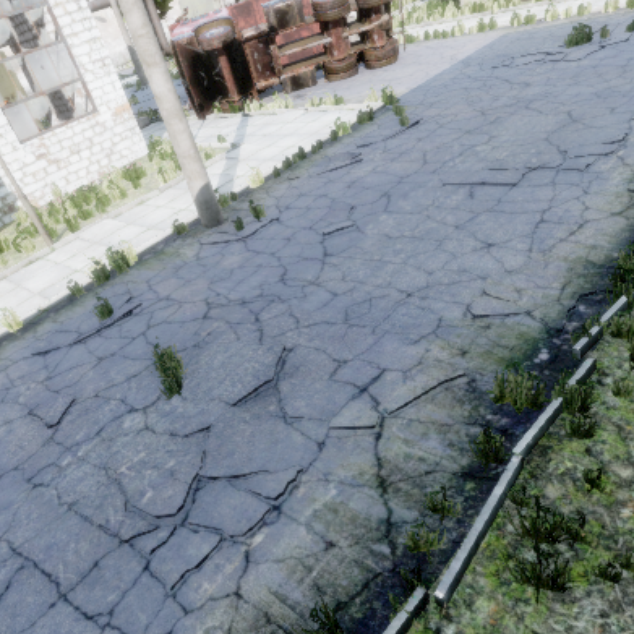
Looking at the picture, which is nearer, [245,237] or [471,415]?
[471,415]

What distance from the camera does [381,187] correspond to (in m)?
11.0

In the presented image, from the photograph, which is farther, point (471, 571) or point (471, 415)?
point (471, 415)

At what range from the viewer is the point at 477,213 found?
8.93 m

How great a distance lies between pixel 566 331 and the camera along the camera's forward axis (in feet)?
19.5

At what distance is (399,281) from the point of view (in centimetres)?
771

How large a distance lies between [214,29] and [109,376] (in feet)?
55.3

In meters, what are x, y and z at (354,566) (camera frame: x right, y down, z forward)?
(0.31, 2.07, 4.09)

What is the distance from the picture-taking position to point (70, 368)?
7.89 metres

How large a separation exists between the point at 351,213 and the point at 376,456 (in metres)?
6.18

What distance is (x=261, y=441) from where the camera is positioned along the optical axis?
5536 mm

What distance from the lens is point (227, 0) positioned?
220ft

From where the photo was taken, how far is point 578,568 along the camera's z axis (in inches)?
146

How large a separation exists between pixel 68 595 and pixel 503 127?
12.0m

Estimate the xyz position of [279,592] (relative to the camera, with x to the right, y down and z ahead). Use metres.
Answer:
(-0.31, 2.28, 4.03)

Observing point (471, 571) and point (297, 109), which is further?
point (297, 109)

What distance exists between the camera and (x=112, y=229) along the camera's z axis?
1301 centimetres

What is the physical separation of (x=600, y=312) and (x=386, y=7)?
18.8m

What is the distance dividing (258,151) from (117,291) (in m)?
7.63

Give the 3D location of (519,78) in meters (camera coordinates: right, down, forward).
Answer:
(5.44, -6.31, 15.04)

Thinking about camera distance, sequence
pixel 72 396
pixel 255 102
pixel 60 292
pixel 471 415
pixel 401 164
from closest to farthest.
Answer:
pixel 471 415 < pixel 72 396 < pixel 60 292 < pixel 401 164 < pixel 255 102

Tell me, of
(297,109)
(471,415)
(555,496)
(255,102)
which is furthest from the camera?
(255,102)

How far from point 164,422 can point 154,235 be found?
6.74m
